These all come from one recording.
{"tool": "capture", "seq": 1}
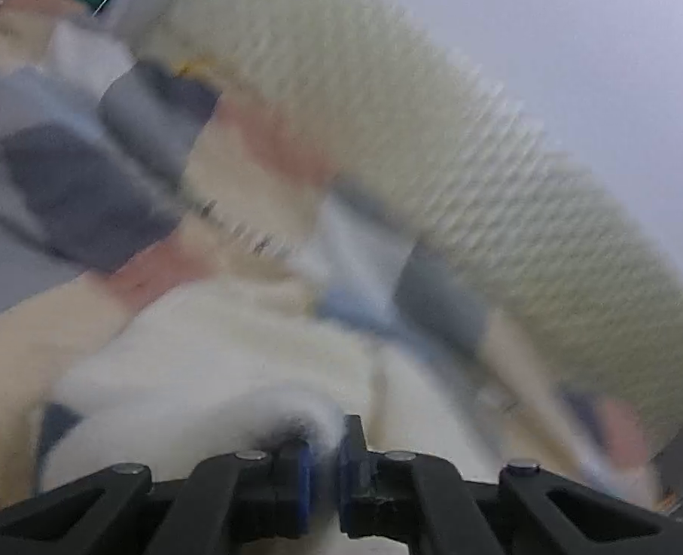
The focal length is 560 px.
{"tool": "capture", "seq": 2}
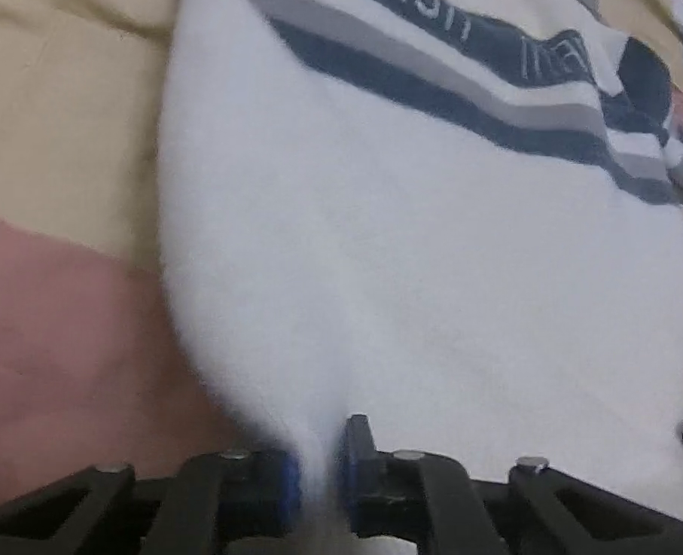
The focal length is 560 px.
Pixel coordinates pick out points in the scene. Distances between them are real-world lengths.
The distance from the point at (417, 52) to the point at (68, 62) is 0.22 meters.
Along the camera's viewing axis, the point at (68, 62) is 0.27 meters out.
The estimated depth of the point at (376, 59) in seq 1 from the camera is 1.27 meters.
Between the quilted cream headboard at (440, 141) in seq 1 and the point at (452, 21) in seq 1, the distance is 0.33 meters.
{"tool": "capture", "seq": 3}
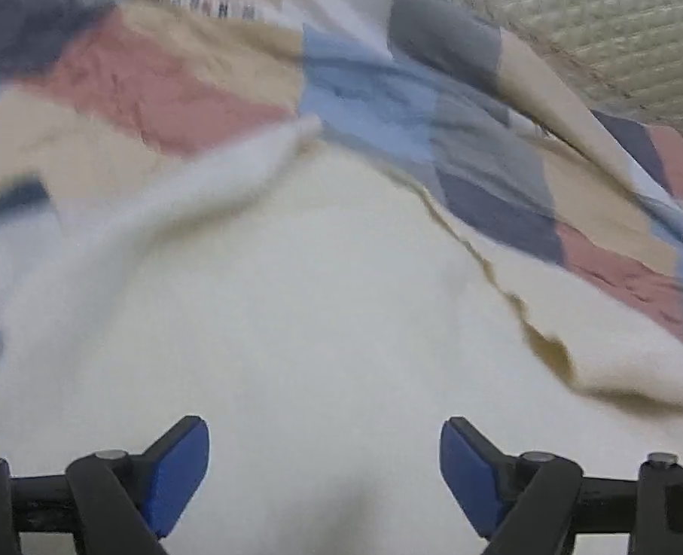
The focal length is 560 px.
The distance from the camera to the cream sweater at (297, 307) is 0.29 meters.
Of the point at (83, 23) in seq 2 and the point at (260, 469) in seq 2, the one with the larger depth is the point at (83, 23) in seq 2.
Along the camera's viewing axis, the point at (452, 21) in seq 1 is 1.32 meters out.
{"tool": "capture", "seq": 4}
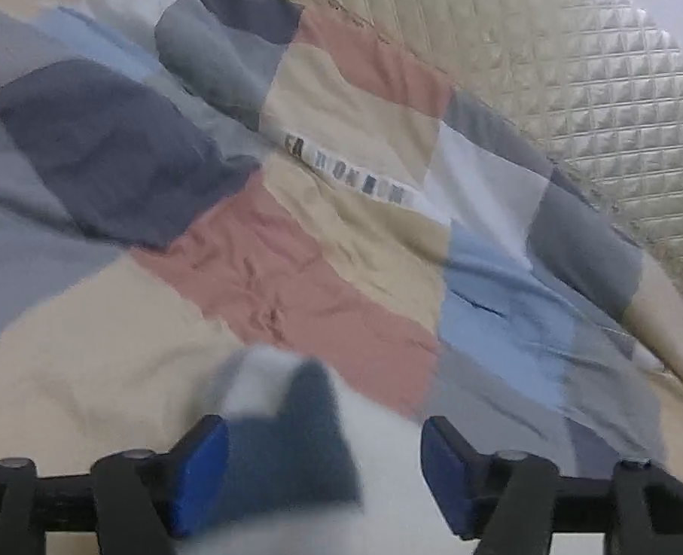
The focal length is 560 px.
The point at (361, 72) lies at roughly 0.76 meters from the camera.
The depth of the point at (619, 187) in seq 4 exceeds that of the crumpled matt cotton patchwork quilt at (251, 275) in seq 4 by 0.63 meters.
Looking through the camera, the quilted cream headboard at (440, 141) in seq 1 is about 1.32 meters away.
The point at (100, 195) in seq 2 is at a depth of 0.24 meters.
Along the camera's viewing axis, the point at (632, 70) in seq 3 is 1.18 meters out.
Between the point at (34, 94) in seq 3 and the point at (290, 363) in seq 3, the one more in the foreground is the point at (290, 363) in seq 3.
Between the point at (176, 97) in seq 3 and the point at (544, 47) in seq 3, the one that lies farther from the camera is the point at (544, 47) in seq 3.
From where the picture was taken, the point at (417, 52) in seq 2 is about 0.35 meters away.
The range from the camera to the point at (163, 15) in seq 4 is 0.64 meters.
